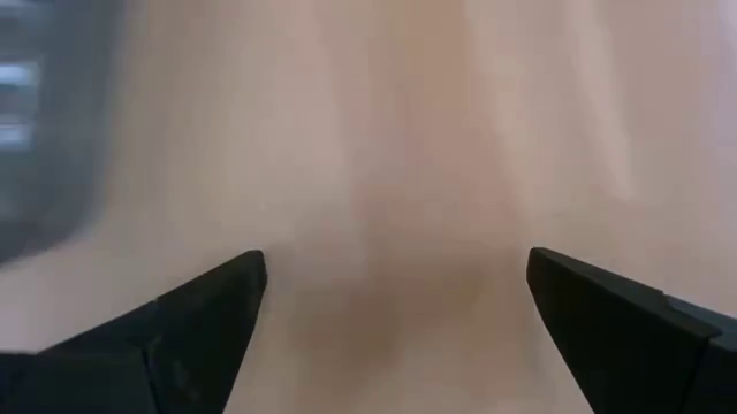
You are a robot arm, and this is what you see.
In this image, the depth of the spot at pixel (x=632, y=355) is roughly 7 cm.
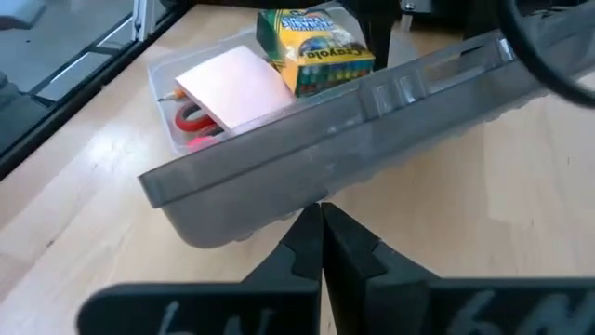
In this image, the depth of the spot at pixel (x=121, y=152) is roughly 27 cm.
